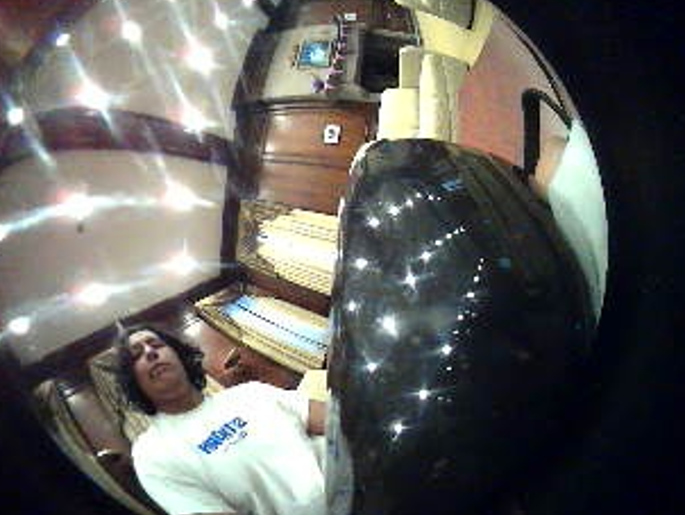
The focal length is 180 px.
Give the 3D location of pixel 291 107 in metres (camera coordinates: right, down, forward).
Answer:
(-0.973, -3.330, 2.948)

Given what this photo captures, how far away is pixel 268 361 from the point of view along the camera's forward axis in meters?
2.79

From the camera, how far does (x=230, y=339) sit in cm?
288.4

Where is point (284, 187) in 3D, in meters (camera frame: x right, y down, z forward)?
(-1.258, -1.591, 3.600)

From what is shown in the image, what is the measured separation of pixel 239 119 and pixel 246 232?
9.815 feet

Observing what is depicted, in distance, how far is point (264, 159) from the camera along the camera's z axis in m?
3.52

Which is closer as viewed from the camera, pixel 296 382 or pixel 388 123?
pixel 388 123

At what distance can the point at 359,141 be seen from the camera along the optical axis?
120.18 inches

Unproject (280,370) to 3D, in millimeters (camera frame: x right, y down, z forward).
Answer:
(-1022, 2080, 2710)

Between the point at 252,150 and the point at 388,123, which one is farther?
the point at 252,150

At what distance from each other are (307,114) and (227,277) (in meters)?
4.86

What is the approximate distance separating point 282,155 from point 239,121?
159.3cm

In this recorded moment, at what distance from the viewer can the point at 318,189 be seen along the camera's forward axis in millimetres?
3460

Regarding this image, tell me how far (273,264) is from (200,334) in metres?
2.32

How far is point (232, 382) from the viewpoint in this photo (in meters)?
2.20

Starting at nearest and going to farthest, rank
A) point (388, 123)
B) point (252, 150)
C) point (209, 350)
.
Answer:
point (388, 123), point (209, 350), point (252, 150)

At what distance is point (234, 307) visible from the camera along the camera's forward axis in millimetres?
3505

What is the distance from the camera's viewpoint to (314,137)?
10.434ft

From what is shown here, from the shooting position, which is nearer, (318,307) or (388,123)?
(388,123)

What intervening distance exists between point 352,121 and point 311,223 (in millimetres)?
2284

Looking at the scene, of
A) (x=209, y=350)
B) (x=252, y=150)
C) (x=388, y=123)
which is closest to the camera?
(x=388, y=123)

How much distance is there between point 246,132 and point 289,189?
82.61 inches

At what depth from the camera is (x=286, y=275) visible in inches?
157.85
